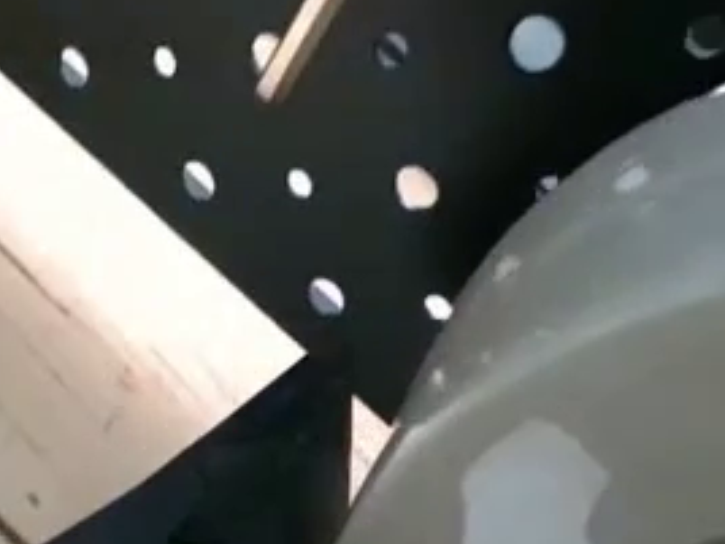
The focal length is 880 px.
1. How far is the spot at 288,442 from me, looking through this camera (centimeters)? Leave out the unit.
7.8
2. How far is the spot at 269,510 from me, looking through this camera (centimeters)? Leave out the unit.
6.7
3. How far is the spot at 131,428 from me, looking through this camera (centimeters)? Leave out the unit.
14.3
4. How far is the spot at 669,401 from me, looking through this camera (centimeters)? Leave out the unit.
5.7
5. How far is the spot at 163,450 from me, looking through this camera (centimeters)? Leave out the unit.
14.3
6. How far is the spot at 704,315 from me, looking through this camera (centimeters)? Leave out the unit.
5.4
